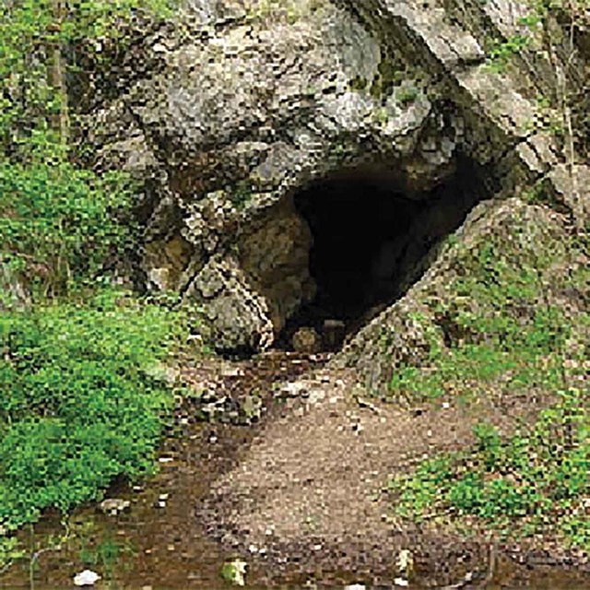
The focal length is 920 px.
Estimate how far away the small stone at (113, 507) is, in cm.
770.7
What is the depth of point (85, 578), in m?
6.488
